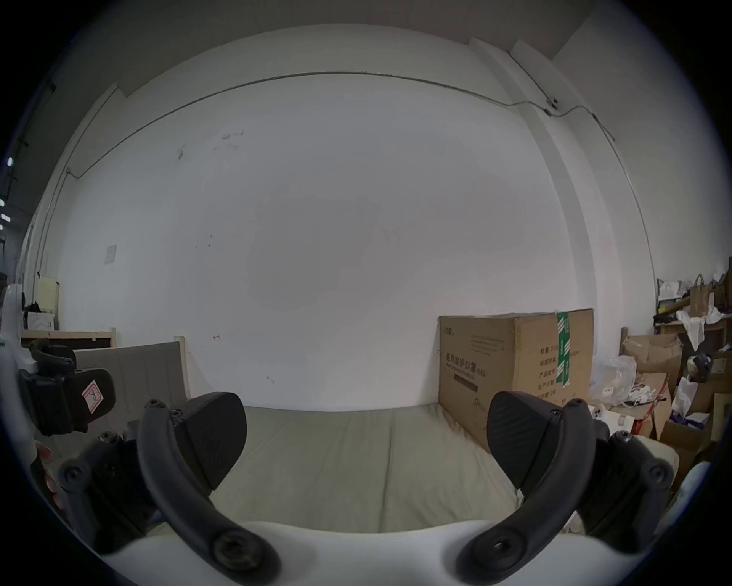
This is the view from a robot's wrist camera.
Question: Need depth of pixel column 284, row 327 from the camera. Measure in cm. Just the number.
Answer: 111.3

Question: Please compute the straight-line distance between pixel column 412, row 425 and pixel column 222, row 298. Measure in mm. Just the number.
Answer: 1228

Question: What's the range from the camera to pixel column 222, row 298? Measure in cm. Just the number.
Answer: 108.8

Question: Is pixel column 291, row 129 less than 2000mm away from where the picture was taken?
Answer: yes

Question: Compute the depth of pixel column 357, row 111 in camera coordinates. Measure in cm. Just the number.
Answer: 127.2

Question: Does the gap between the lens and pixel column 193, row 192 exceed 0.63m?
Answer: yes

